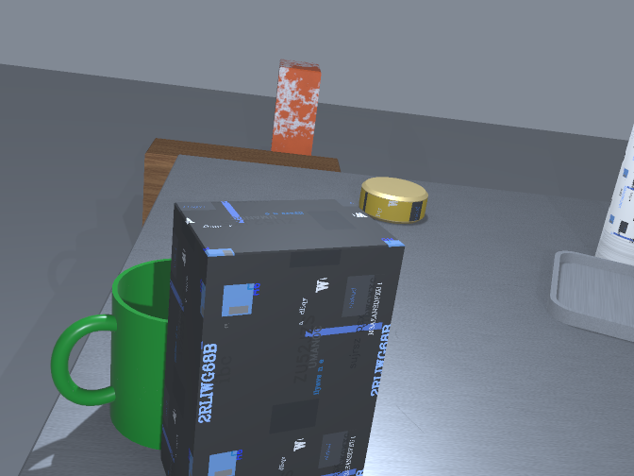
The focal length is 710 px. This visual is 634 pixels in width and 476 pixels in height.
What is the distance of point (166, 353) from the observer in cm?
40.6

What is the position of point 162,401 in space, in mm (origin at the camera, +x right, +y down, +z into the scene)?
(-92, 98, 429)

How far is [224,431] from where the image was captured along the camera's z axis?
1.180 ft

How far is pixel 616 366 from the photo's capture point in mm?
608

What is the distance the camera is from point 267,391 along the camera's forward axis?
360 mm

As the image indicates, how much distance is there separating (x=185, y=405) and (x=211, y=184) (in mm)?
576

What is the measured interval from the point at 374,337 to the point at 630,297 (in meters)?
0.476

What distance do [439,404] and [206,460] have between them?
218 mm

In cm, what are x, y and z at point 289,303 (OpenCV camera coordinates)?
(-1.3, 3.2, 34.4)

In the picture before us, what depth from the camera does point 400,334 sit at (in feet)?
2.016

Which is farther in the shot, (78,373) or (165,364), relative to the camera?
(78,373)

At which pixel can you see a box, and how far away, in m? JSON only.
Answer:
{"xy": [275, 337], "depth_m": 0.349}

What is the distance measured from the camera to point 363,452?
406 millimetres

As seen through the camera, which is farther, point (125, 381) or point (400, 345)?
point (400, 345)

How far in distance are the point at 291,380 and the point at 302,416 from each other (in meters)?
0.026

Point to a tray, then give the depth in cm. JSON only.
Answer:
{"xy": [606, 297], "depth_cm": 73.4}

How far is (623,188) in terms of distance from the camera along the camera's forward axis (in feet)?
2.604

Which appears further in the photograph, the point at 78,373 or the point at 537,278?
the point at 537,278

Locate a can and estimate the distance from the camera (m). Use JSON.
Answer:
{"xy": [392, 200], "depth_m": 0.856}

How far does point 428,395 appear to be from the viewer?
0.533 meters
